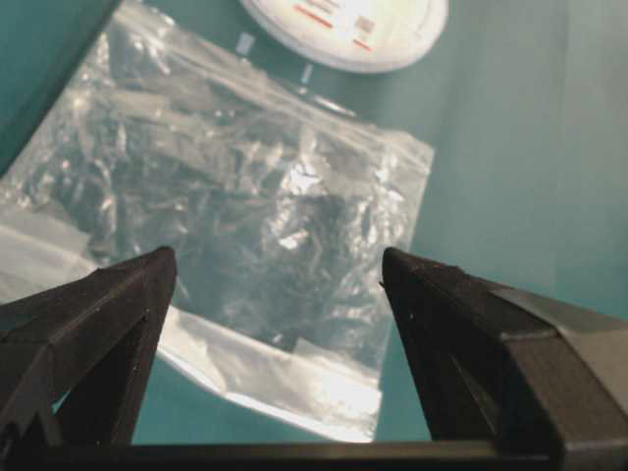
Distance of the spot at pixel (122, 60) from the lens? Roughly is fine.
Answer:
Estimated at 39 centimetres.
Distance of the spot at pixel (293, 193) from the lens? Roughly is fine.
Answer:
Estimated at 39 centimetres.
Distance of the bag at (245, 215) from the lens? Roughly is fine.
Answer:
Estimated at 37 centimetres.
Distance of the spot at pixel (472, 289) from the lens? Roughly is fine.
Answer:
Estimated at 11 centimetres.
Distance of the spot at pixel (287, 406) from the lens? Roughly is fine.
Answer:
Estimated at 33 centimetres.
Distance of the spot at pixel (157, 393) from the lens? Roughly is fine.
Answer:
Estimated at 31 centimetres.
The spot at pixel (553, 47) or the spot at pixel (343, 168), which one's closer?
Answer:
I'd say the spot at pixel (343, 168).
